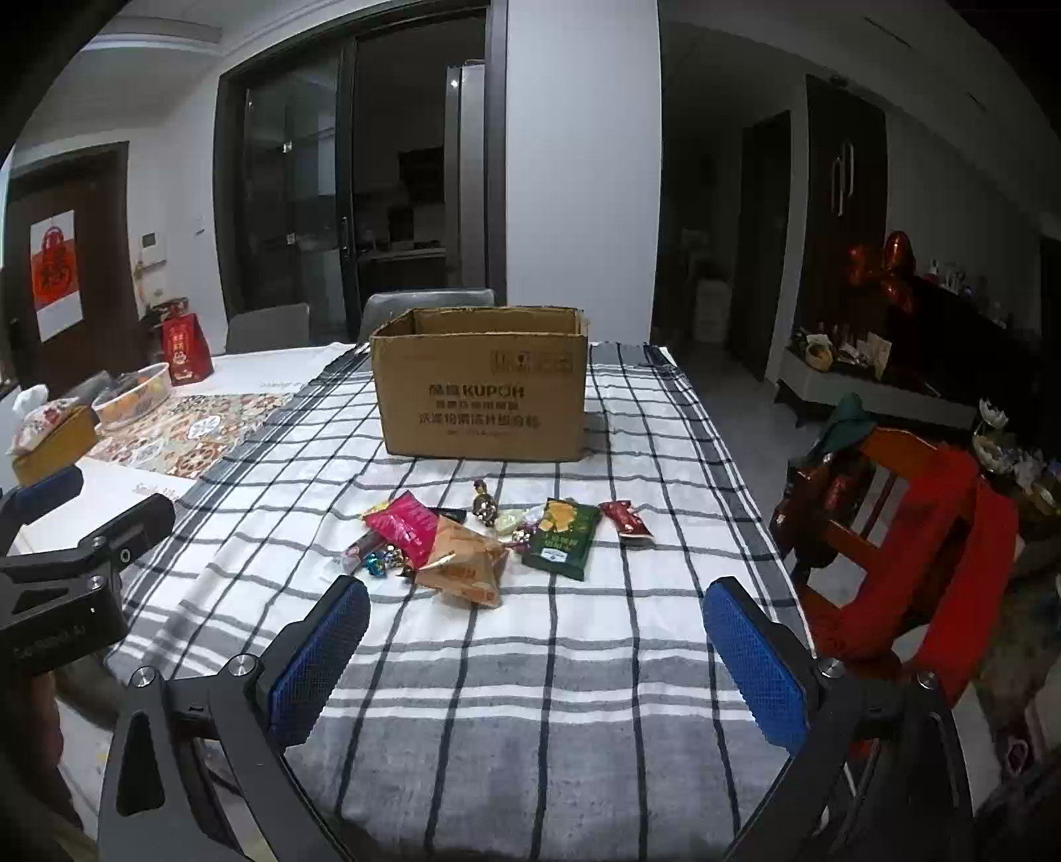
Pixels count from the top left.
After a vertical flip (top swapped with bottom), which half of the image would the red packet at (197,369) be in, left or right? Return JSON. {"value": "left"}
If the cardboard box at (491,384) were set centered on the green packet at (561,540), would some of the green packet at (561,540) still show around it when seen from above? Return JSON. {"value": "no"}
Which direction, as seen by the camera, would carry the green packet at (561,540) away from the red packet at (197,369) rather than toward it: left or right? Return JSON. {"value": "right"}
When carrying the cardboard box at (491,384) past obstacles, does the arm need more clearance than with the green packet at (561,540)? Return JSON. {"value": "yes"}
